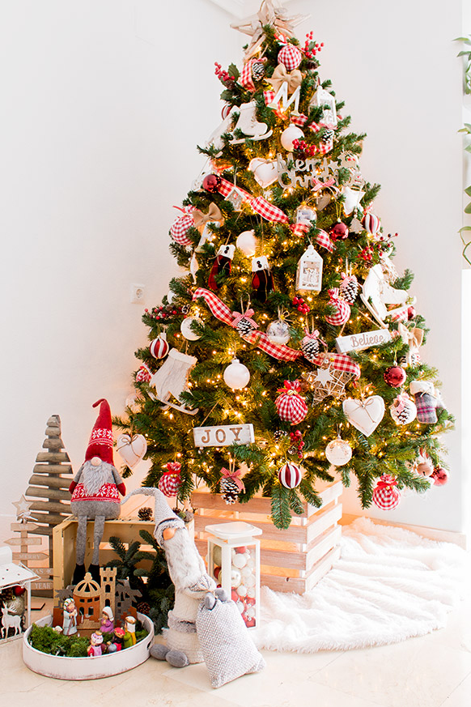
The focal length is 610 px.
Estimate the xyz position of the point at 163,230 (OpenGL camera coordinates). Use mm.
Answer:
(-315, 539, -2689)

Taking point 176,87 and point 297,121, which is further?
point 176,87

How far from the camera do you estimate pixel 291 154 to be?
207 centimetres

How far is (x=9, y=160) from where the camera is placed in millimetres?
2086

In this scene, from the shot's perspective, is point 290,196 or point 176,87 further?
point 176,87

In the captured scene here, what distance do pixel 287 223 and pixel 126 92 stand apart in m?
1.06

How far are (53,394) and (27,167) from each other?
81 cm

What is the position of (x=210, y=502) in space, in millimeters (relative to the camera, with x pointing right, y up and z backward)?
(-86, -499, -2048)

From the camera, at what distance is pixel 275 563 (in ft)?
6.36

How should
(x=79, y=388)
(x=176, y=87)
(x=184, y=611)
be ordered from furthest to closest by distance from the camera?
(x=176, y=87), (x=79, y=388), (x=184, y=611)

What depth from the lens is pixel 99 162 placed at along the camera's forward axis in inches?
94.6

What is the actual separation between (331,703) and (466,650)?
477mm

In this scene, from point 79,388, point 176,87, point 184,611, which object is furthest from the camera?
point 176,87

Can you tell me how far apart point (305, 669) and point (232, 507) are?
1.95 ft

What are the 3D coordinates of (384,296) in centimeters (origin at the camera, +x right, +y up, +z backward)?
(51, 20, -212)

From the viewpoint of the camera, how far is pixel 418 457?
204 cm

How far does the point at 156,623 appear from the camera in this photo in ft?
5.41

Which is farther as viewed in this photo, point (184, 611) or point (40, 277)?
point (40, 277)

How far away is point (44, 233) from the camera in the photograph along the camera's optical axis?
2.20 metres

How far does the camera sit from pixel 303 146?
2.01 m

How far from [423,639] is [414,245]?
157cm

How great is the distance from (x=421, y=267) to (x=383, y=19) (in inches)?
44.4

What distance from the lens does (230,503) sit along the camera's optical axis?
1.89m
